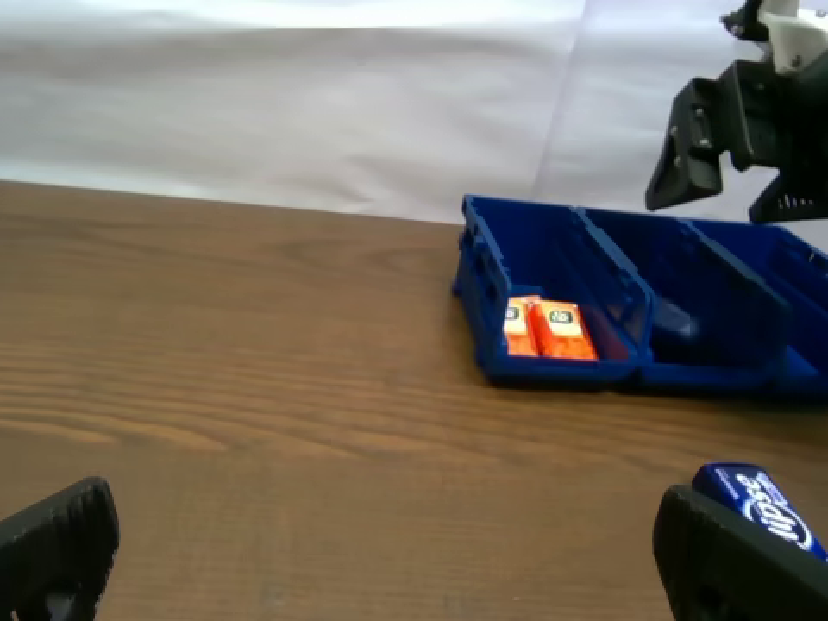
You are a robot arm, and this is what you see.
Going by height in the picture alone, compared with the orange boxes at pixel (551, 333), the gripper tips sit lower.
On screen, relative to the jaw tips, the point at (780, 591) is lower.
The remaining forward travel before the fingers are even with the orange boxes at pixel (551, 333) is 287 mm.
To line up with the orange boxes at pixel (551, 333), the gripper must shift right.
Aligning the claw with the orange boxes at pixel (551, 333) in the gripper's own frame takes 108 mm to the right and 118 mm down.
